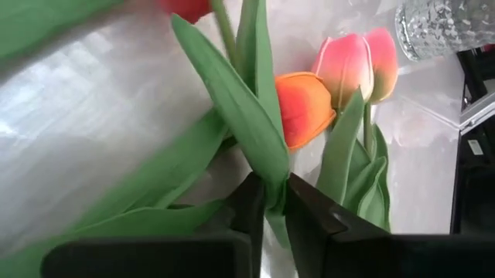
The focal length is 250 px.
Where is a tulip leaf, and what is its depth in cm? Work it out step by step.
Pixel: (153, 186)
Opposite edges: (141, 166), (171, 203)
Apparent size = sqrt((171 - 141)^2 + (203 - 166)^2) = 48 px
Physical size: about 1.7 cm
Depth = focal length * physical size / apparent size = 250 * 1.7 / 48 = 8.9 cm
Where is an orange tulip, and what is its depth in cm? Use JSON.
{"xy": [305, 99], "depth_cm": 10.8}
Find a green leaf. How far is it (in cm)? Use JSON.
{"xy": [339, 146], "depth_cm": 12.5}
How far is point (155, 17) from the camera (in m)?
0.10
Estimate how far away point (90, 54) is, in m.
0.09
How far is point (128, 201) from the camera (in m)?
0.08
